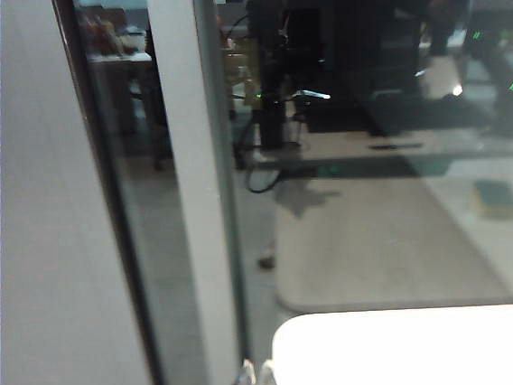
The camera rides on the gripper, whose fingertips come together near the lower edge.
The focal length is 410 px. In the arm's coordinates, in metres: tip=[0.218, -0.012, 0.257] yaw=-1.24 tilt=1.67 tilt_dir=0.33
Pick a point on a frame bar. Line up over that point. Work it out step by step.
Frame bar: at (195, 181)
Where the gripper would land: below the image
Gap right in the image: about -0.088 m
Gap up in the image: about 0.283 m
Image right, in the arm's axes = (cos(yaw), sin(yaw)) = (cos(-1.24), sin(-1.24)) = (0.325, -0.946)
Image up, in the arm's axes = (-sin(yaw), cos(yaw)) = (0.946, 0.325)
Move = gap right * image right + gap up * image up = -0.088 * (0.325, -0.946) + 0.283 * (0.946, 0.325) = (0.239, 0.175) m
Target = tip + move = (0.218, -0.012) + (0.239, 0.175) = (0.457, 0.163) m
Length of the move = sqrt(0.239^2 + 0.175^2) = 0.296 m
Lined up to begin with (within 0.02 m)? 0.296 >= 0.02, so no
